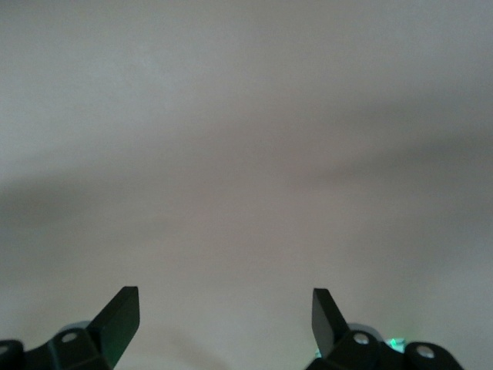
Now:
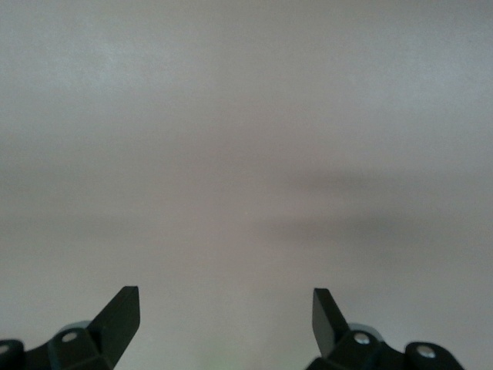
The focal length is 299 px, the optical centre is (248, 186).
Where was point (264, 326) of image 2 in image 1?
[362, 288]
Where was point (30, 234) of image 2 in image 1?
[146, 248]
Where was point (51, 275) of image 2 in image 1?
[171, 277]
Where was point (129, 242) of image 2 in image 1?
[225, 238]
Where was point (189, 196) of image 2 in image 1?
[267, 187]
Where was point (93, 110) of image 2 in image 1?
[169, 135]
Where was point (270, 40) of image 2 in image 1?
[309, 22]
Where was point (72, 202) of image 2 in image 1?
[171, 215]
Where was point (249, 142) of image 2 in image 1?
[311, 125]
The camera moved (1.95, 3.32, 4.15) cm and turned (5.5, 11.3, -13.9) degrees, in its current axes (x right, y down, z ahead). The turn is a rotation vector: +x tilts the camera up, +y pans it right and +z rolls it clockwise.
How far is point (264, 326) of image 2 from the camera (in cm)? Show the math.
Match in image 1: (362, 288)
Lens distortion: small
Without the rotation = (362, 288) rotated by (-5.5, -11.3, 13.9) degrees = (272, 333)
Shift in x = 272 - 264 = 8 px, too small to triangulate
Estimated depth ~ 57.7 cm
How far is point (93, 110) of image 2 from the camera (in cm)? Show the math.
Match in image 1: (169, 135)
Lens distortion: small
Without the rotation = (169, 135) rotated by (-5.5, -11.3, 13.9) degrees = (116, 136)
Shift in y = 136 - 110 = 26 px
Pixels from centre = 136 - 186 = -50 px
Depth = (focal length * move down - pixels from centre * move ahead) / shift = (299 * 3.32 - (-50) * 4.15) / 26 = (992.68 - (-207.5)) / 26 = 1200.18 / 26 = 46.2 cm
